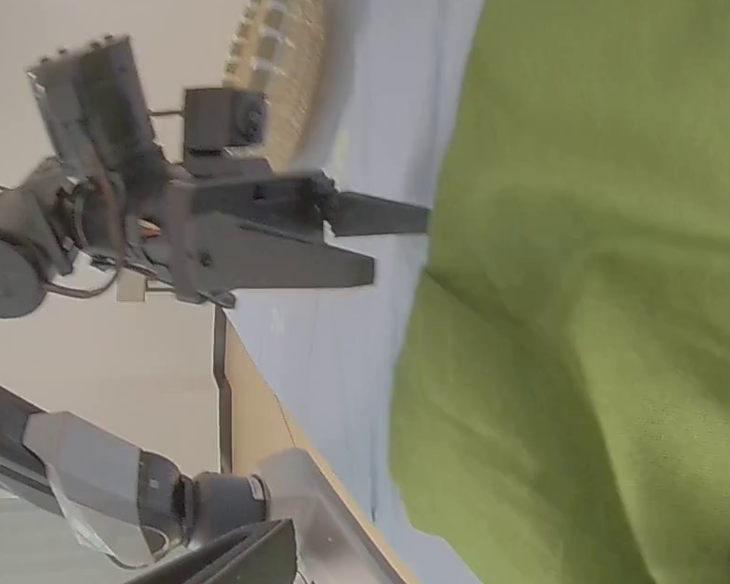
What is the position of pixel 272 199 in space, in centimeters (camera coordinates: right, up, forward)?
(-4.7, 4.5, 24.3)

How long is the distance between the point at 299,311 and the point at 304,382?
0.236 ft

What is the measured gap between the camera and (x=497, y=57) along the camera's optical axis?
16.9cm

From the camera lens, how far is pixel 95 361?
3467mm

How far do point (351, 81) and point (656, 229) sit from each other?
1.164 feet

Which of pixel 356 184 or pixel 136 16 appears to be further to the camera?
pixel 136 16

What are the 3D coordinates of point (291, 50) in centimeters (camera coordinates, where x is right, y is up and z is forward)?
(-7.2, 20.9, 40.8)

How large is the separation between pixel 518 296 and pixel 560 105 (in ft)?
0.23

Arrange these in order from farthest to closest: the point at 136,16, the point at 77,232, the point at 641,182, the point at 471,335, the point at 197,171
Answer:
the point at 136,16
the point at 77,232
the point at 197,171
the point at 471,335
the point at 641,182

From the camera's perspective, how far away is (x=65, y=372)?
3.38 metres

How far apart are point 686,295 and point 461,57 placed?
8.09 inches

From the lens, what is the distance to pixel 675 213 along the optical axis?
108 millimetres

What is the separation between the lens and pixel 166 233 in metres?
0.24

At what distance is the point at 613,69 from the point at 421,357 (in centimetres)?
12.3

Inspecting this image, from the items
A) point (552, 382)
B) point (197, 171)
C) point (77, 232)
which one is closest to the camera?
point (552, 382)

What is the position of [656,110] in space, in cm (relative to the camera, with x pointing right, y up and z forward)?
(7.6, 5.1, 10.9)

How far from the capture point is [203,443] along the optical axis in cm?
408.4

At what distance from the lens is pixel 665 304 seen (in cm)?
11.7

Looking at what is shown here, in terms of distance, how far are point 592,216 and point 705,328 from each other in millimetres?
50

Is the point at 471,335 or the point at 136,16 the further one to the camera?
the point at 136,16

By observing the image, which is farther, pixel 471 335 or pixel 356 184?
pixel 356 184

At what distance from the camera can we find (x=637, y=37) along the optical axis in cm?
11.1

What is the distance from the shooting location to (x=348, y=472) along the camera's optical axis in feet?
1.26
